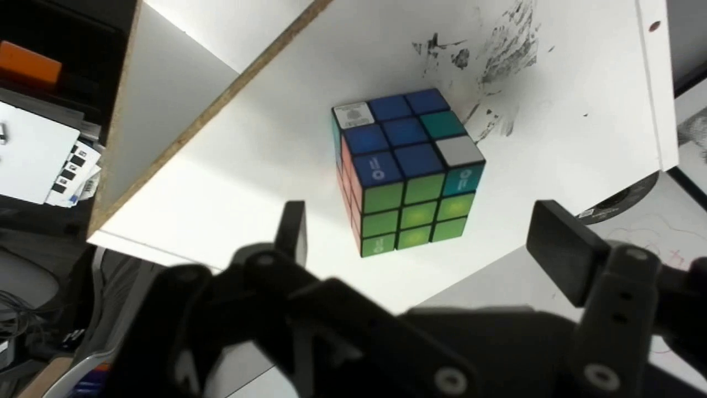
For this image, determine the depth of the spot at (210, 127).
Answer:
Estimated at 21.1 centimeters.
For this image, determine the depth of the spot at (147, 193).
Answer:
Estimated at 22.9 centimeters.
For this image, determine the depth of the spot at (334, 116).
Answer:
Estimated at 22.0 centimeters.
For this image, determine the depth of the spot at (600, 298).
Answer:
Estimated at 9.0 centimeters.
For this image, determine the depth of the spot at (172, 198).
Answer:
Estimated at 23.8 centimeters.
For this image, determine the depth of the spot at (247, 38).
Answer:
Estimated at 47.7 centimeters.
